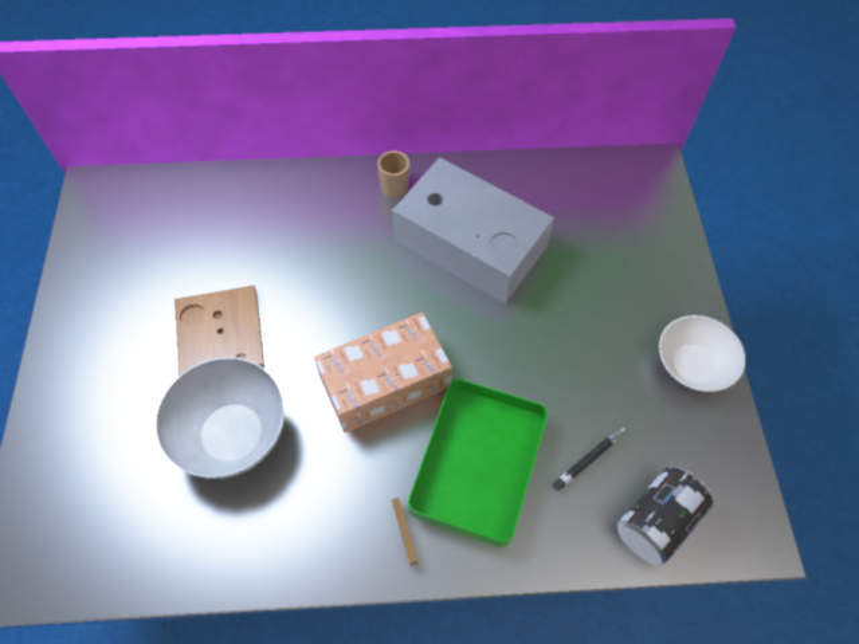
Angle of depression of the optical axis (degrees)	61°
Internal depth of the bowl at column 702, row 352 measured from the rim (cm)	3.5 cm
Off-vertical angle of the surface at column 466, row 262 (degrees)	0°
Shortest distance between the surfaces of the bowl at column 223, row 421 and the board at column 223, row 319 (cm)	2.5 cm
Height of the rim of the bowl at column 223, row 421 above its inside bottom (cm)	6.7 cm
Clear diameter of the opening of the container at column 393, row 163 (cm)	4.4 cm
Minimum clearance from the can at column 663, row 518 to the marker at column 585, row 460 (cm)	7.5 cm
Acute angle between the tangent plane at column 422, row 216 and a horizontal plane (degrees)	1°
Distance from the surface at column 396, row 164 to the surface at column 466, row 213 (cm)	18.2 cm
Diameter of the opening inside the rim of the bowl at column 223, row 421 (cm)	16.6 cm
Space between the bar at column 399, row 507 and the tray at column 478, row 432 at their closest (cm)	0.8 cm
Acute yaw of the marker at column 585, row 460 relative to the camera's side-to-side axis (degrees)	39°
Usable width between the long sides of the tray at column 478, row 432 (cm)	14.0 cm
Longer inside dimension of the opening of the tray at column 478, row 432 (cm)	19.7 cm
